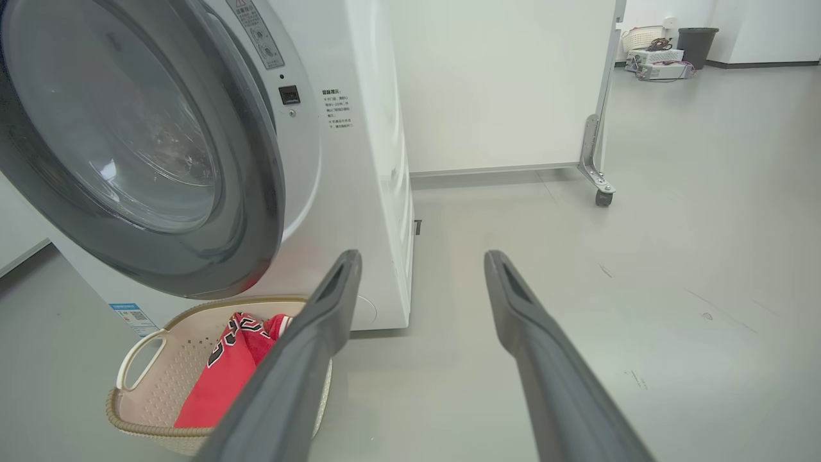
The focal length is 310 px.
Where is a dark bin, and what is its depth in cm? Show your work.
Position in the image: (696, 45)
Opposite edges: (678, 38), (709, 50)
Size in the image = √((709 − 678)² + (50 − 38)²) = 33 px
Real size ≈ 24.3 cm
Depth = focal length × real size / size in the image = 310 × 24.3 / 33 = 228.3 cm
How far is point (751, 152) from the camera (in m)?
1.119
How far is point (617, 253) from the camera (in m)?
0.769
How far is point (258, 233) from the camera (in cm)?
36.3
